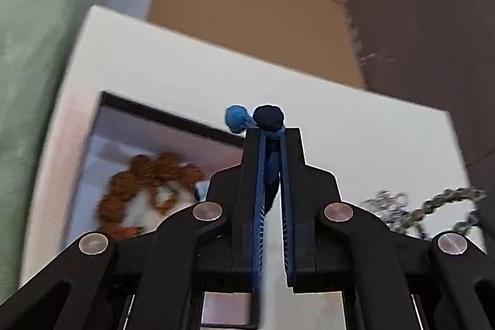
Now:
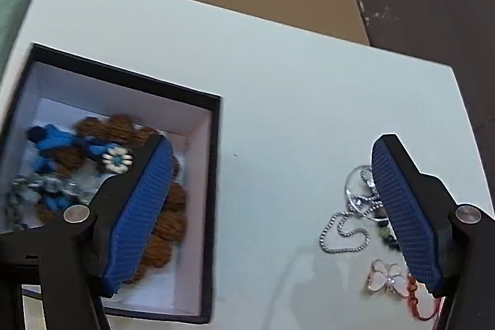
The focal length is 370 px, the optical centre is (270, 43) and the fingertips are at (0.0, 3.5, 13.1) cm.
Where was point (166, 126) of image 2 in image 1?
[205, 162]
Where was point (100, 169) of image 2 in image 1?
[152, 201]
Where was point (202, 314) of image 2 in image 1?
[250, 322]
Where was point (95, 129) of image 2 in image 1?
[147, 165]
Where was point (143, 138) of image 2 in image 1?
[187, 173]
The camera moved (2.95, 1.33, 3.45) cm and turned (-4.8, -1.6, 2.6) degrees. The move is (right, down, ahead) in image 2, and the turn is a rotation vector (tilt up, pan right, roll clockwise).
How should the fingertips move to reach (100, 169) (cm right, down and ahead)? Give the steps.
Match in image 1: (152, 201)
Lens distortion: too large to triangulate
Depth ≈ 17.2 cm
Right of the camera ≈ -9.0 cm
Down from the camera ≈ 6.6 cm
Offset = (right, down, depth) − fingertips = (-9.0, 6.6, 17.2) − (0.0, 3.5, 13.1) = (-9.0, 3.1, 4.1) cm
Between the fingers? no
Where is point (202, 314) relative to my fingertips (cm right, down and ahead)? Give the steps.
Match in image 1: (250, 322)
Lens distortion: too large to triangulate
Depth ≈ 12.2 cm
Right of the camera ≈ -2.8 cm
Down from the camera ≈ 11.3 cm
Offset = (right, down, depth) − fingertips = (-2.8, 11.3, 12.2) − (0.0, 3.5, 13.1) = (-2.8, 7.8, -0.9) cm
Between the fingers? no
